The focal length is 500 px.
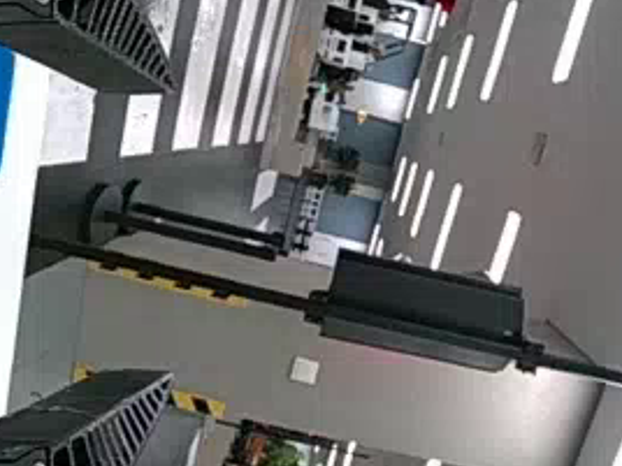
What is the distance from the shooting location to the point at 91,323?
2482 millimetres

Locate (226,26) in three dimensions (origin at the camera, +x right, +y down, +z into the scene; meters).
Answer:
(-0.580, -1.440, 3.550)

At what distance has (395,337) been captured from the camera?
1697mm

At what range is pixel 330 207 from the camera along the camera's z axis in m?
8.123

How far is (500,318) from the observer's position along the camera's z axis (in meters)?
1.686

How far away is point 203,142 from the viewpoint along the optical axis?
3.682m

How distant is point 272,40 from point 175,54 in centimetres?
239.6

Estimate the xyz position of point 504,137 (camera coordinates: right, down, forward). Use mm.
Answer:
(1920, -942, 4807)

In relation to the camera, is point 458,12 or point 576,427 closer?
point 576,427

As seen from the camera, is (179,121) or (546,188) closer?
(179,121)

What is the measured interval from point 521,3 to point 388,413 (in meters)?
4.865

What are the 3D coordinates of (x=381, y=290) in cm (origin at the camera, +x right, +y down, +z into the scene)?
(24.8, 20.1, 172.4)

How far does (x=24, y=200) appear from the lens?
1.986ft

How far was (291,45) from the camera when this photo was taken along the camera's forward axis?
620.0 cm

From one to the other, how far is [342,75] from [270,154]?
1692 millimetres

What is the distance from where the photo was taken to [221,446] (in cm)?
682.2

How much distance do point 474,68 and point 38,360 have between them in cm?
631.9

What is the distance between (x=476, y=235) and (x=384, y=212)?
121.58 inches

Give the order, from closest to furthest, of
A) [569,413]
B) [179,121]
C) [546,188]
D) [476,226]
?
[569,413]
[179,121]
[546,188]
[476,226]

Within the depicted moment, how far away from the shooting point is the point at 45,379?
227.6cm

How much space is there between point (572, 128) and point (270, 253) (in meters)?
2.392

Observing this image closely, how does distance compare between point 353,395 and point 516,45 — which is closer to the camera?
point 353,395

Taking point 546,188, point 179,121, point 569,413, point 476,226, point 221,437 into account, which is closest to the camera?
point 569,413
